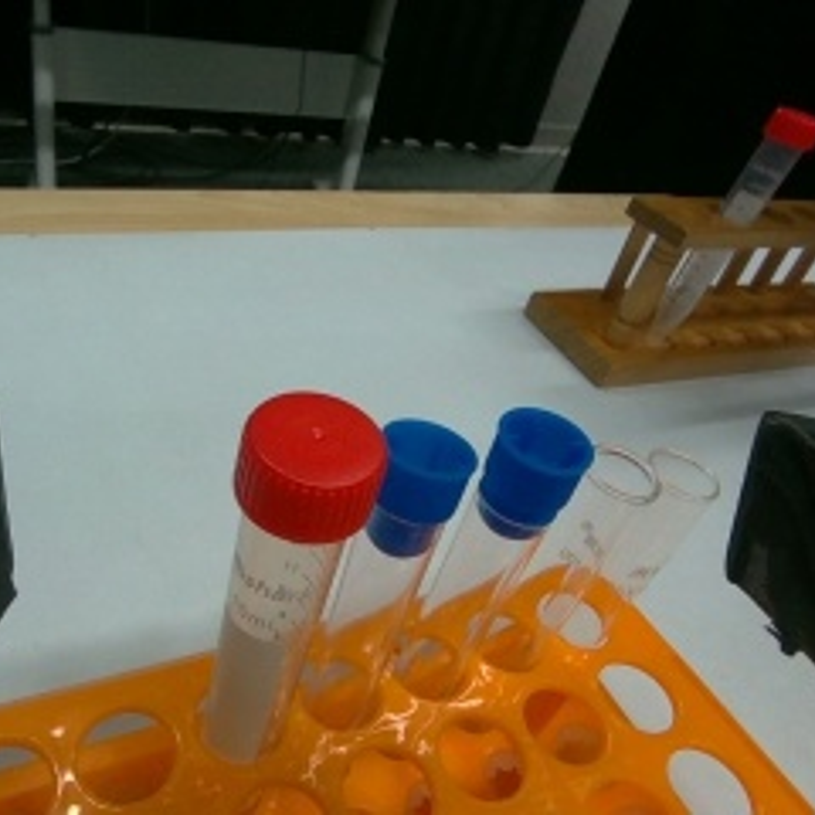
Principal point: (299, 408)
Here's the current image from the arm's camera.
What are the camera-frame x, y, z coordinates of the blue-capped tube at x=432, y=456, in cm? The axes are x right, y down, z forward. (2.1, 0.8, 11.7)
